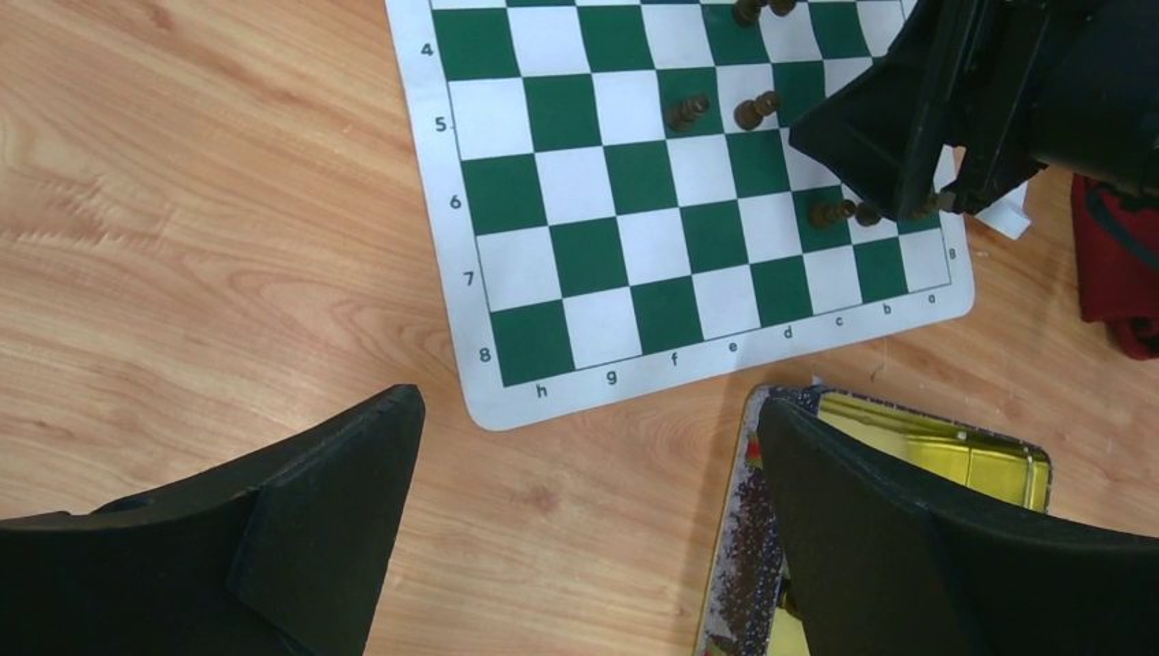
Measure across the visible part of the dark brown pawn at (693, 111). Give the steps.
Real span ≈ 2.6 cm
Opposite edges: (667, 124), (710, 103)
Span in pixels = √((710 - 667)² + (124 - 103)²) = 48 px
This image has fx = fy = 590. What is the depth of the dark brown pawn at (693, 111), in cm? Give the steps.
Depth = focal length · real span / span in pixels = 590 · 2.6 / 48 = 32.0 cm
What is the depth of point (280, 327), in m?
0.257
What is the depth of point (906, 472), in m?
0.094
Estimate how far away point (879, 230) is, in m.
0.361
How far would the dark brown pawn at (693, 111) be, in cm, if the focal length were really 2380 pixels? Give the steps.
Depth = focal length · real span / span in pixels = 2380 · 2.6 / 48 = 128.9 cm
